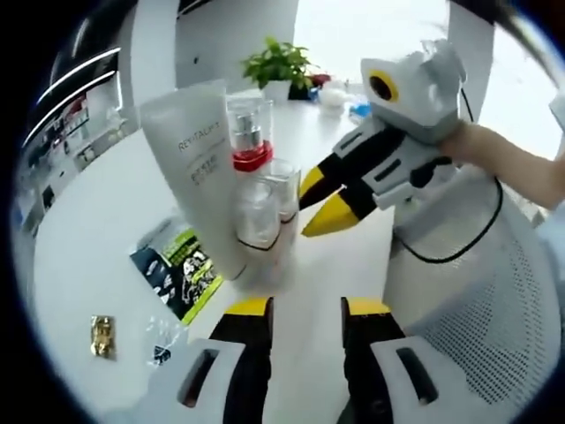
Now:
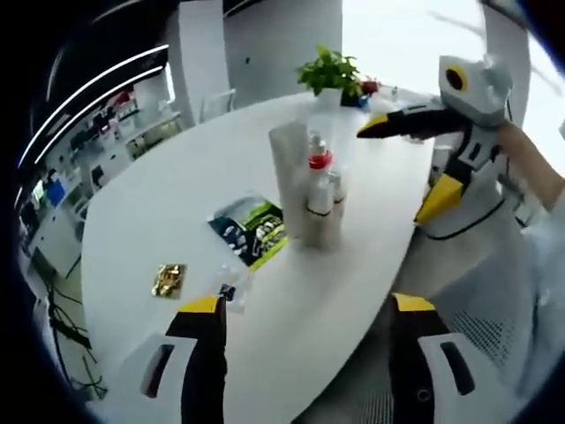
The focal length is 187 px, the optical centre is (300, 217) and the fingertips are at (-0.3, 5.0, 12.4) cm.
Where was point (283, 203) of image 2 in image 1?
[199, 235]
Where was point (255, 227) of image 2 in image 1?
[182, 261]
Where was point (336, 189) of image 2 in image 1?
[283, 203]
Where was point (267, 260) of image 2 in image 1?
[202, 307]
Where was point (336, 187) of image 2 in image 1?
[282, 200]
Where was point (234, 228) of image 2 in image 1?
[158, 264]
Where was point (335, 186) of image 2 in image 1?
[279, 199]
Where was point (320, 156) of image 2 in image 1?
[251, 151]
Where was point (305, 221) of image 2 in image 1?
[239, 254]
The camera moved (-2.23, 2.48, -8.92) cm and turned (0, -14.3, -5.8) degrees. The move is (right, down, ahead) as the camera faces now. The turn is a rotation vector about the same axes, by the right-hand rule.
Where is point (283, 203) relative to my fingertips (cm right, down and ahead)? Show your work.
In image 1: (199, 235)
Lens distortion: too large to triangulate
Depth by eye ~ 22.3 cm
Right of the camera = (x - centre x) * depth / focal length = (283 - 300) * 22.3 / 187 = -2.0 cm
Down from the camera = (y - centre y) * depth / focal length = (203 - 217) * 22.3 / 187 = -1.7 cm
Offset = (right, down, depth) - fingertips = (-2.0, -1.7, 22.3) - (-0.3, 5.0, 12.4) = (-1.7, -6.7, 9.9) cm
Between the fingers? no
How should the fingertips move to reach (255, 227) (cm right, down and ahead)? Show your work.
In image 1: (182, 261)
Lens distortion: too large to triangulate
Depth by eye ~ 32.0 cm
Right of the camera = (x - centre x) * depth / focal length = (255 - 300) * 32.0 / 187 = -7.7 cm
Down from the camera = (y - centre y) * depth / focal length = (227 - 217) * 32.0 / 187 = 1.7 cm
Offset = (right, down, depth) - fingertips = (-7.7, 1.7, 32.0) - (-0.3, 5.0, 12.4) = (-7.4, -3.3, 19.6) cm
Between the fingers? no
